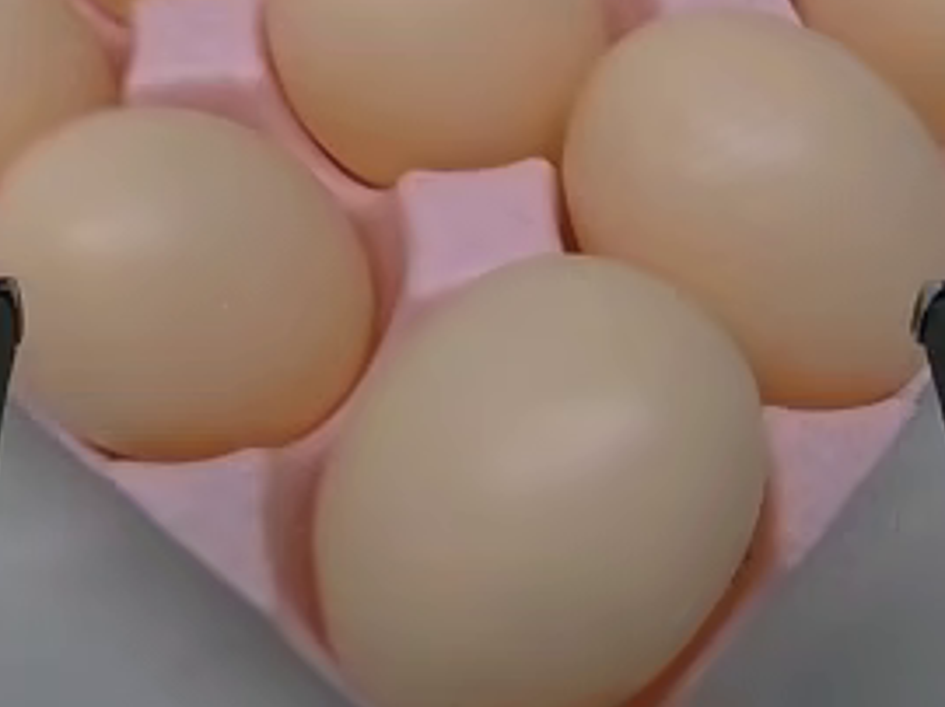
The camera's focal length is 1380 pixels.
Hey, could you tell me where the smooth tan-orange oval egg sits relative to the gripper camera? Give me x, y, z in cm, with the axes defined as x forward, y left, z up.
(11.2, -1.7, -1.8)
